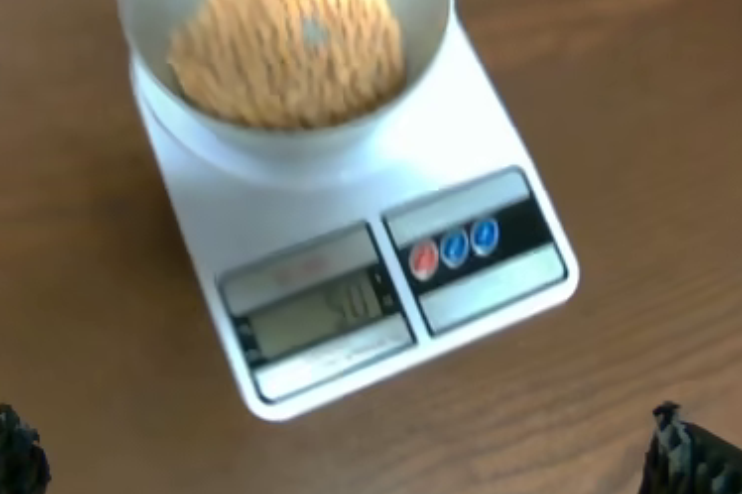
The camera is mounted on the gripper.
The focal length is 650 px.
Centering the tool tip on the display calls for a sideways translation of 5 millimeters left.
The axial distance from the jaws to the display is 154 millimeters.
Measured left/right from the fingertips, the scale at [375, 243] sits 11 millimeters right.
Ignoring sideways offset, the scale at [375, 243] is ahead of the fingertips along the gripper's axis by 172 millimeters.
